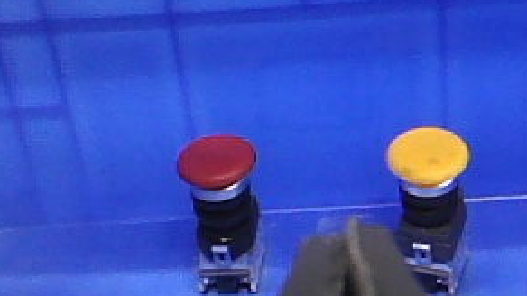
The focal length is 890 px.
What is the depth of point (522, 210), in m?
0.498
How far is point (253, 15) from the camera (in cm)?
45.6
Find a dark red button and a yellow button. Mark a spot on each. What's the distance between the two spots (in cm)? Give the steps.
Dark red button: pixel (217, 161), depth: about 43.2 cm
Yellow button: pixel (426, 156), depth: about 41.8 cm
Gap in the image plane: about 10.1 cm
Depth gap = 43.2 - 41.8 = 1.4 cm
Straight-line distance = sqrt(gap in the image plane^2 + depth gap^2) = sqrt(10.1^2 + 1.4^2) = 10.2 cm
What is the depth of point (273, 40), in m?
0.463
